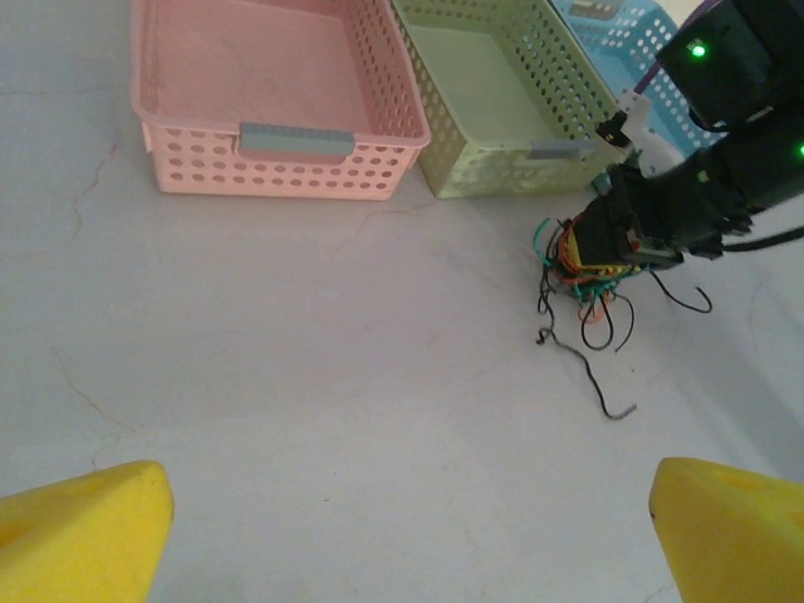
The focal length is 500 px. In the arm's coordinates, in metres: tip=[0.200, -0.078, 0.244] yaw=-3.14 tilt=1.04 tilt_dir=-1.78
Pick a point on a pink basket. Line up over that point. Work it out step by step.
Pink basket: pixel (264, 97)
Spot straight below the gripper: (279, 566)
Offset right in the picture ≈ -0.063 m
Offset up in the picture ≈ 0.385 m
Picture right, in the arm's axes = (cos(yaw), sin(yaw)) = (cos(-3.14), sin(-3.14)) = (-1.000, -0.002)
Picture up, in the arm's axes = (-sin(yaw), cos(yaw)) = (0.002, -1.000)
Move = offset right × picture right + offset up × picture up = -0.063 × (-1.000, -0.002) + 0.385 × (0.002, -1.000) = (0.064, -0.385) m
New position = tip + move = (0.200, -0.078) + (0.064, -0.385) = (0.264, -0.463) m
Distance to move = √(0.064² + (-0.385)²) = 0.390 m
Lined up before the move (within 0.02 m)? 0.390 ≥ 0.02, so no
